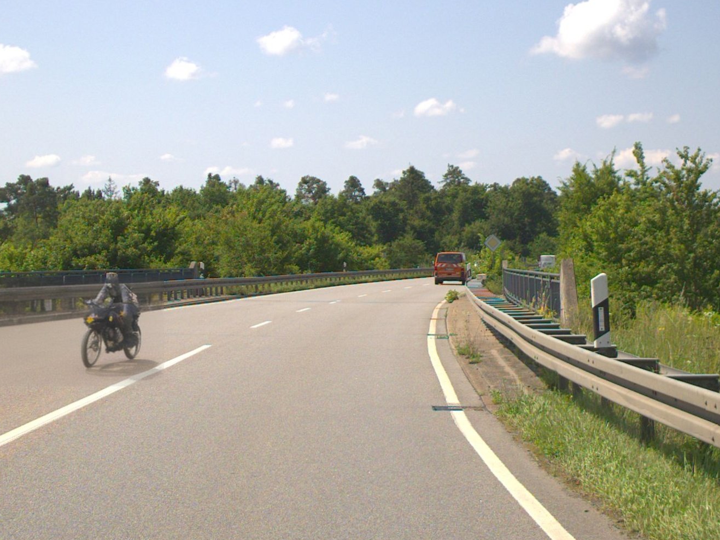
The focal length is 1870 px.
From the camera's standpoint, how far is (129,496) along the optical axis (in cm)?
1170

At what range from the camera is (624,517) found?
35.9 ft

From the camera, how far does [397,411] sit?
18.1 meters

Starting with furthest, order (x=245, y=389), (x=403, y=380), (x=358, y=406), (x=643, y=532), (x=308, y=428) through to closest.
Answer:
1. (x=403, y=380)
2. (x=245, y=389)
3. (x=358, y=406)
4. (x=308, y=428)
5. (x=643, y=532)

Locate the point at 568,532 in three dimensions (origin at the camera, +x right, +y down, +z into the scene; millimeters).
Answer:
(1156, 1447, 10433)

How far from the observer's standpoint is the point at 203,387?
69.7 feet

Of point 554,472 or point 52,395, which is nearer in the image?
point 554,472

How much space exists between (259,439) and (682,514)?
19.0 feet

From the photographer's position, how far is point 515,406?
17.3m

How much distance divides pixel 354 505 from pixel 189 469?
213cm

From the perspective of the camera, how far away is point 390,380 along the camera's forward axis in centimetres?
2252

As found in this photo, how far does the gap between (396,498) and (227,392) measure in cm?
864

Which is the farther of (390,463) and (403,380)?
(403,380)

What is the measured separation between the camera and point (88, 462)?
537 inches

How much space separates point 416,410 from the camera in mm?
18492

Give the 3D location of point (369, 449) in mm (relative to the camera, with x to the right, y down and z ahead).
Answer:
(77, 1402, 14721)

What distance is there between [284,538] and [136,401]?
919 cm

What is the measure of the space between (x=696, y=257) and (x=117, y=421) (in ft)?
179

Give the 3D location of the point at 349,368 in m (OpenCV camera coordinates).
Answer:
(-0.14, 1.30, 24.99)

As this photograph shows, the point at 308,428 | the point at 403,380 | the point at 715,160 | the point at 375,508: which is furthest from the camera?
the point at 715,160

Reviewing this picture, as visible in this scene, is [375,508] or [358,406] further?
[358,406]

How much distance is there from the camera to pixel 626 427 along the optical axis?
1508cm

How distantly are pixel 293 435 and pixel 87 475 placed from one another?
3.32 meters
